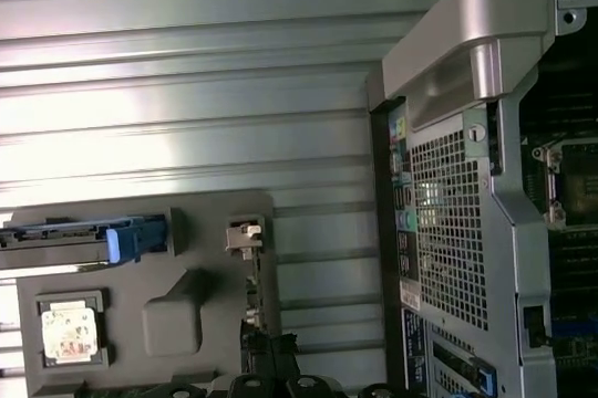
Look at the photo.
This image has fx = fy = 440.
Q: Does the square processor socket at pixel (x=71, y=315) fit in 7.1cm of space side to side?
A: Yes.
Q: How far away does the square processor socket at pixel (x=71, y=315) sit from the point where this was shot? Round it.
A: 35cm.
